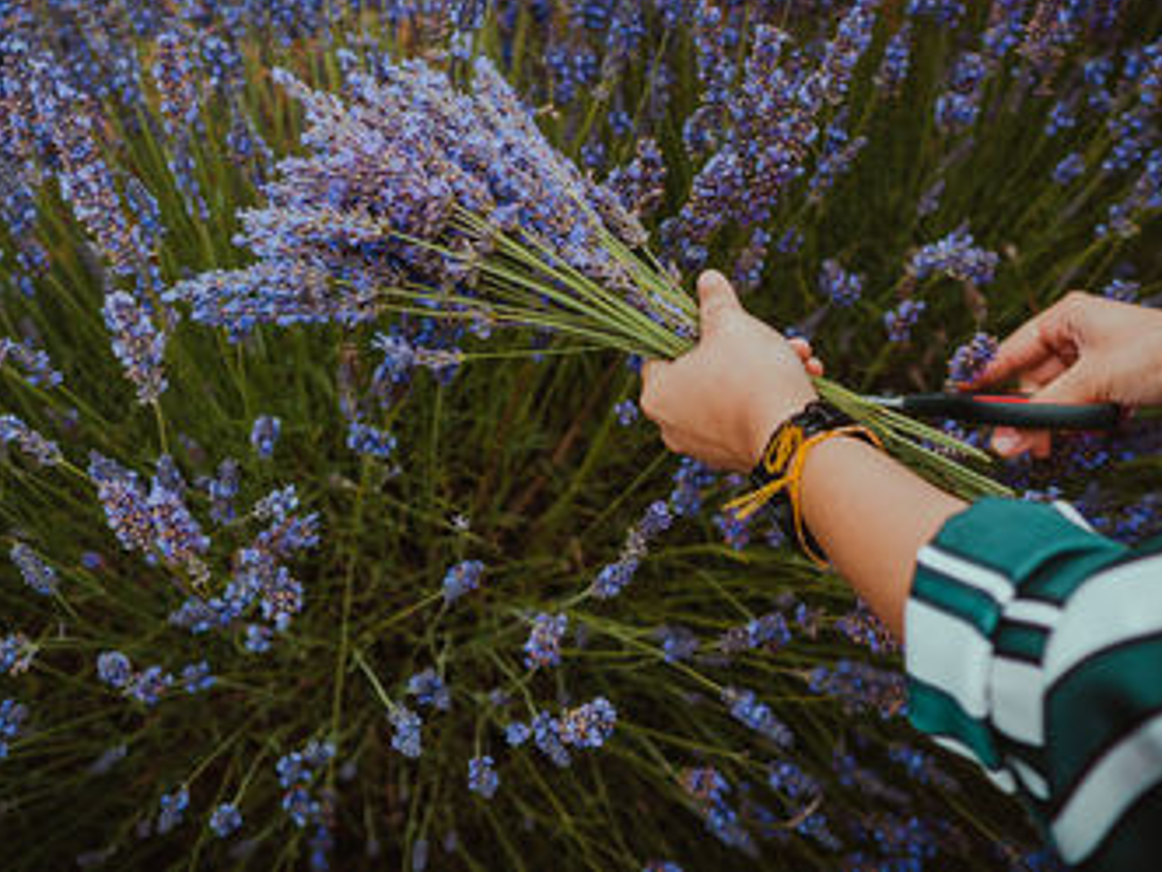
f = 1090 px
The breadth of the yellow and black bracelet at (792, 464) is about 6cm.
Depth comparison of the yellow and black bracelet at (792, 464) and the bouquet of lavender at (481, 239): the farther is the bouquet of lavender.
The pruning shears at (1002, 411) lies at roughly 56cm from the camera.
